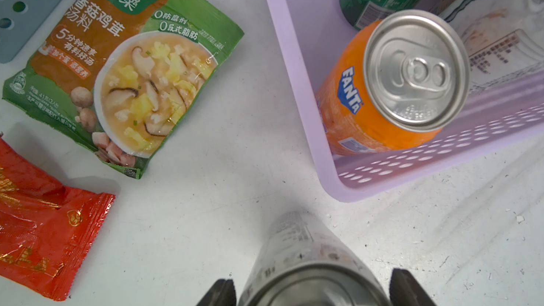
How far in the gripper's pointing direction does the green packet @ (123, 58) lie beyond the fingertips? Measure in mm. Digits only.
143
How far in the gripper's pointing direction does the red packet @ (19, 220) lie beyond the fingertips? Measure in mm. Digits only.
72
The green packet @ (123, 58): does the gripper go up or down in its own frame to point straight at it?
up
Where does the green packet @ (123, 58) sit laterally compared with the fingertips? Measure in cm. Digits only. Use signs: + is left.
13.8
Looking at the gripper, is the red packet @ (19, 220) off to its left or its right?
left
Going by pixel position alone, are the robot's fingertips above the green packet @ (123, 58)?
no
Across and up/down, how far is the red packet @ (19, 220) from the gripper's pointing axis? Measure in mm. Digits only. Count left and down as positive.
[197, 34]
